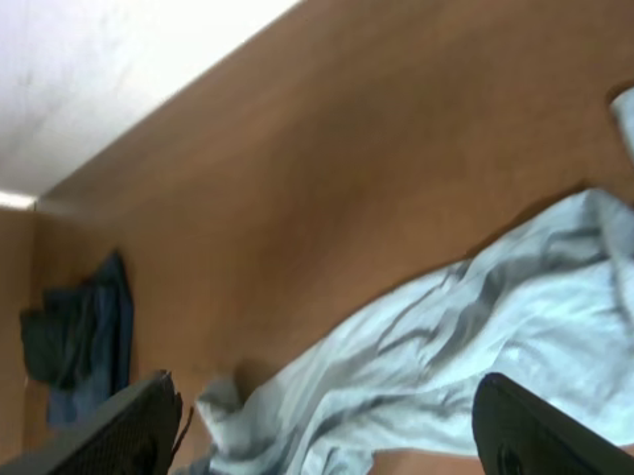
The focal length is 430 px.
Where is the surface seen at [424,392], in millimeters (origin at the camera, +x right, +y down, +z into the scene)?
(87, 125, 342)

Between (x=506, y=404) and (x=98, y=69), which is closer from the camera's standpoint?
(x=506, y=404)

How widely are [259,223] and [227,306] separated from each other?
112 mm

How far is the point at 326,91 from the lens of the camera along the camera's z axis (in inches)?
18.13

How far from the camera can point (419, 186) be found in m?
0.38

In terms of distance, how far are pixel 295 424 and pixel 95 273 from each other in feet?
1.63

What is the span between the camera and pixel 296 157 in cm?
48.0

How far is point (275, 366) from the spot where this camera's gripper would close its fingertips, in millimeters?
387

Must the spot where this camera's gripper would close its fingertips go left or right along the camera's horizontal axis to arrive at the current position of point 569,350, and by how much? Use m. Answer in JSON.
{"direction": "right", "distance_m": 0.170}

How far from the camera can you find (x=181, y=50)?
57.9cm

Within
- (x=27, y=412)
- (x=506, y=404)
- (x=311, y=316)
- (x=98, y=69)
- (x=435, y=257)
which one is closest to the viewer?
(x=506, y=404)

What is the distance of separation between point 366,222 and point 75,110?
559mm

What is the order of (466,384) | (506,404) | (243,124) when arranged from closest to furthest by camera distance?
(506,404), (466,384), (243,124)

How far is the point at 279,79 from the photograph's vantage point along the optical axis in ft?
1.69

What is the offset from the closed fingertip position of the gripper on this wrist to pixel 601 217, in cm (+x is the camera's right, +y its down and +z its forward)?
(18.3, -4.8, 17.8)

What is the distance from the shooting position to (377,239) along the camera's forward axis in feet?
1.31

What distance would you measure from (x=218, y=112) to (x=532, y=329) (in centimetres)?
47.2

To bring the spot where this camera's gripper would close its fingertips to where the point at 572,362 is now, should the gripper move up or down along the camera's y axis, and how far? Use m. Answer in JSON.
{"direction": "down", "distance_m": 0.050}

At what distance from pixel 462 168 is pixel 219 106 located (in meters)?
0.37

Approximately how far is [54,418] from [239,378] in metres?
0.48

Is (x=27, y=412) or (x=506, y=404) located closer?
(x=506, y=404)

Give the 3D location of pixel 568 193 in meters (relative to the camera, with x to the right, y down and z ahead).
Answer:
(0.178, -0.031, 0.298)

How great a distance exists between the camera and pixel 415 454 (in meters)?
0.35

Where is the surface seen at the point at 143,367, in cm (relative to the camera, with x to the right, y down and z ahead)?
(-25.9, 19.4, 64.2)

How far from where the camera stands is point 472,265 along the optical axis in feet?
1.09

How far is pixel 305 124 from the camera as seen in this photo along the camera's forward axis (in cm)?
47.6

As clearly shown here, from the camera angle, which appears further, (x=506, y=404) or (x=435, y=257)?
(x=435, y=257)
